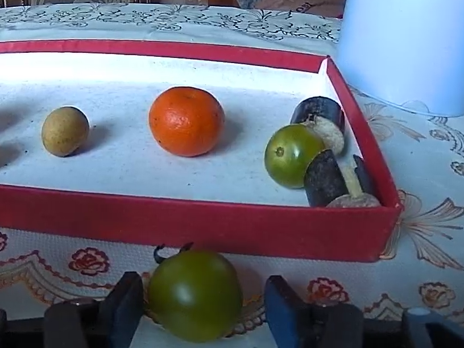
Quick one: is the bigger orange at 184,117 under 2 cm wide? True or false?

false

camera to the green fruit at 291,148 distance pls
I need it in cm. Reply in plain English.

Somewhere near 21.2 cm.

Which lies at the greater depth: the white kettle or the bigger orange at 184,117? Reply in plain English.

My answer is the white kettle.

